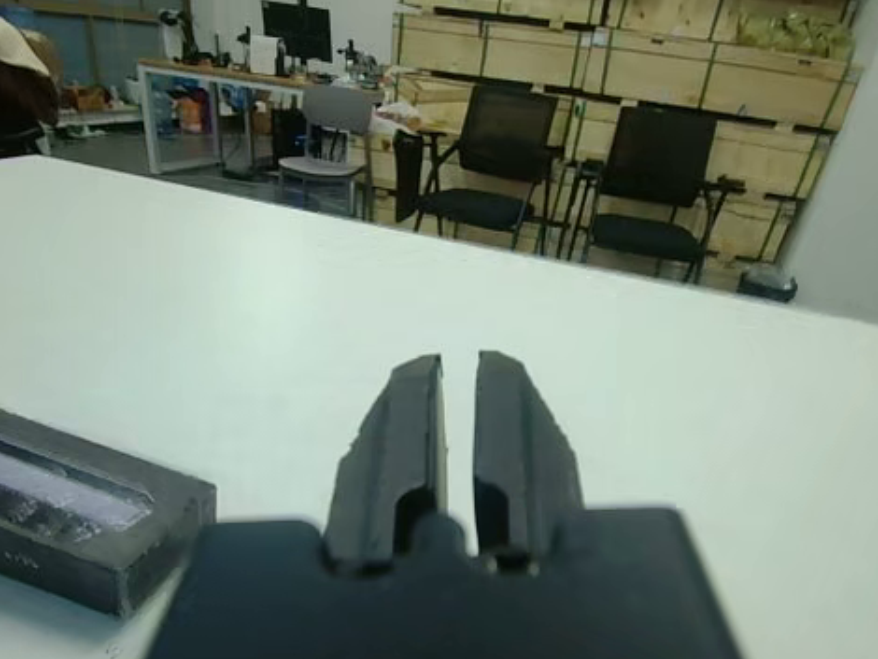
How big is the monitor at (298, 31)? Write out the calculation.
Actual size ≈ 44.2 cm
Opposite edges: (263, 28), (329, 34)
Apparent size = √((329 − 263)² + (34 − 28)²) = 66 px
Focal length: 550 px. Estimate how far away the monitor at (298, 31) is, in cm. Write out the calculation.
Depth = focal length × actual size / apparent size = 550 × 44.2 / 66 = 368.3 cm
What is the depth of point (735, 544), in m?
0.281
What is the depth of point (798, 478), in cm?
33.5
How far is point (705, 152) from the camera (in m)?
2.310
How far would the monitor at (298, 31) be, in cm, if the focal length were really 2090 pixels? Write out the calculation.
Depth = focal length × actual size / apparent size = 2090 × 44.2 / 66 = 1399.7 cm
